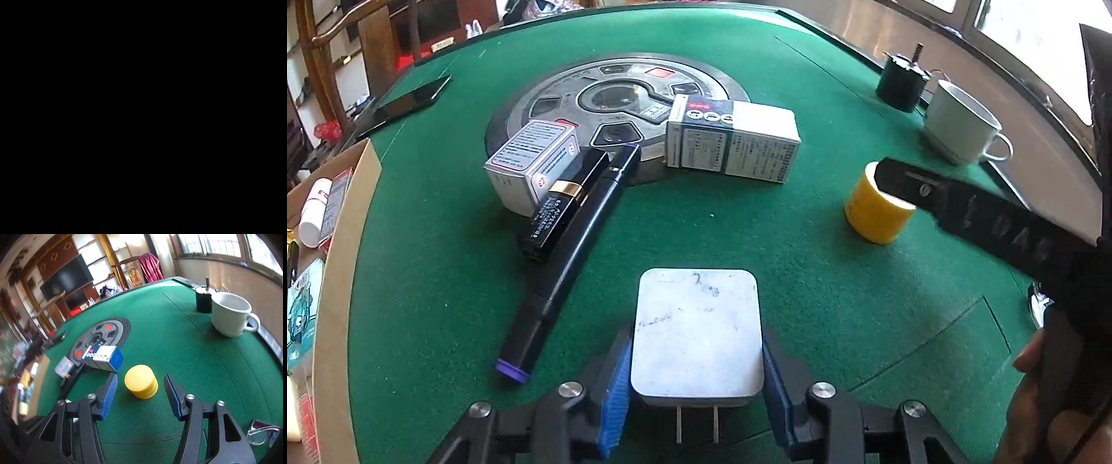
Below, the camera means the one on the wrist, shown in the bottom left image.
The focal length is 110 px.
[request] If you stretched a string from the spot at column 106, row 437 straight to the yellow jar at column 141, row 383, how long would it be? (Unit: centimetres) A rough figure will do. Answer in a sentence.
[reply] Between the spot at column 106, row 437 and the yellow jar at column 141, row 383, the distance is 10 centimeters.
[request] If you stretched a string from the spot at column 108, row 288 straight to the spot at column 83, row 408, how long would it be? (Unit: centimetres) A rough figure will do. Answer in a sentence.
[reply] Between the spot at column 108, row 288 and the spot at column 83, row 408, the distance is 187 centimeters.
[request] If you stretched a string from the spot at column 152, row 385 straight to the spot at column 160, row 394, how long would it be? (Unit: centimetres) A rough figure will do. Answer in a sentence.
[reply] Between the spot at column 152, row 385 and the spot at column 160, row 394, the distance is 3 centimeters.
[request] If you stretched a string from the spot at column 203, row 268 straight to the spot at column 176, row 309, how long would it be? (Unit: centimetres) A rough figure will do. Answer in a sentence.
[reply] Between the spot at column 203, row 268 and the spot at column 176, row 309, the distance is 127 centimeters.
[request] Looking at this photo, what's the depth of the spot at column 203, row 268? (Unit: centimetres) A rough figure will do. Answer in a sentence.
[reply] The z-distance from the camera to the spot at column 203, row 268 is 89 centimeters.
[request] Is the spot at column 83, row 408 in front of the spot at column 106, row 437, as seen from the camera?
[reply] yep
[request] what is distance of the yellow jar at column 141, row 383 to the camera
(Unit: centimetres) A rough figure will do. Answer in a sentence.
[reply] Along the camera's viewing axis, the yellow jar at column 141, row 383 is 13 centimeters out.
